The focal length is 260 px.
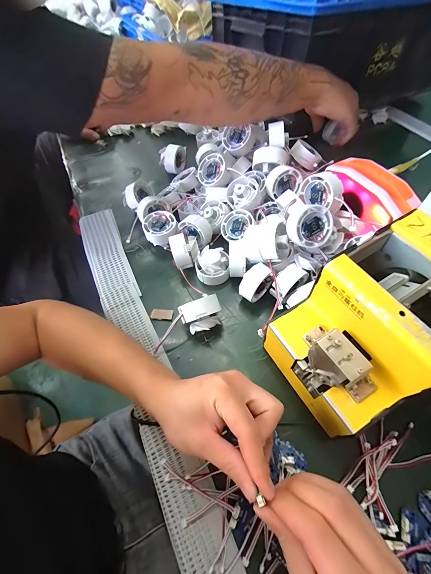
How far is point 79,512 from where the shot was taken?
369 mm

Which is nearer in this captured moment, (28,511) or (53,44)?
(53,44)

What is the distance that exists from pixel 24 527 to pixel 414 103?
1.21 m

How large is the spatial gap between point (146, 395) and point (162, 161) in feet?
1.53

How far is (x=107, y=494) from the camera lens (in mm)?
385

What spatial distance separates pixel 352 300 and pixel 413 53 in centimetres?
67.6

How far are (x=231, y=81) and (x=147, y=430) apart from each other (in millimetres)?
461

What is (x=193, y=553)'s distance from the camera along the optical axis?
0.804ft

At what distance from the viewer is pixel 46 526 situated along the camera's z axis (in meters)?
0.35

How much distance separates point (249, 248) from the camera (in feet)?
1.21

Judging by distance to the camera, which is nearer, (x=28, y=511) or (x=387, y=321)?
(x=387, y=321)

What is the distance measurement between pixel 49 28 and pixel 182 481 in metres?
0.46

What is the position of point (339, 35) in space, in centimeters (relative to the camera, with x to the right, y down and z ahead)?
(21.9, -44.5, 46.5)

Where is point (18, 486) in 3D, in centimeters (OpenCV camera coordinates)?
(-26.4, 26.8, 35.3)

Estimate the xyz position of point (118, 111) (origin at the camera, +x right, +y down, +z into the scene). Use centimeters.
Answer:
(-12.9, -23.2, 34.7)

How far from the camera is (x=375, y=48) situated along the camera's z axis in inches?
20.25

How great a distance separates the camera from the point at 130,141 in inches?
26.03

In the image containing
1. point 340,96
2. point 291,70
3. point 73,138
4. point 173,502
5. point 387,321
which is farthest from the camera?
point 73,138

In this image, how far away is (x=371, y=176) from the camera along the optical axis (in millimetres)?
391

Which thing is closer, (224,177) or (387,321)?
(387,321)

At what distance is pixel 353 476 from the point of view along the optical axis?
0.27m

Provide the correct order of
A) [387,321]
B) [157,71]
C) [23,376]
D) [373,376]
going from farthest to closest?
[23,376] > [157,71] > [373,376] > [387,321]

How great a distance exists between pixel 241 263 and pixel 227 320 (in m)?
0.08
